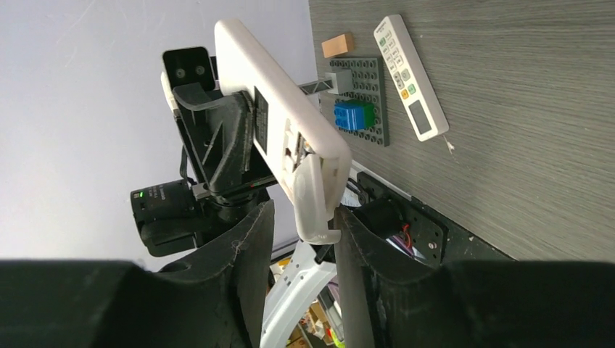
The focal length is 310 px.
The distance between the lens and the white remote is 35.7 cm.
The left/right displacement of the white remote relative to the tool tip is 12.3 cm right.
